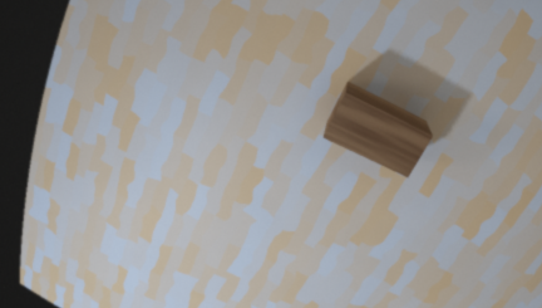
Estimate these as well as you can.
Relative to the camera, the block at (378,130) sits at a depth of 0.256 m.
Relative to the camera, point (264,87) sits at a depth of 0.291 m.
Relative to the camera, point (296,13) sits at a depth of 0.269 m.
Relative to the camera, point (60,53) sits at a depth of 0.309 m.
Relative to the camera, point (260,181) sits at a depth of 0.317 m.
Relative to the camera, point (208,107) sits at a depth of 0.304 m.
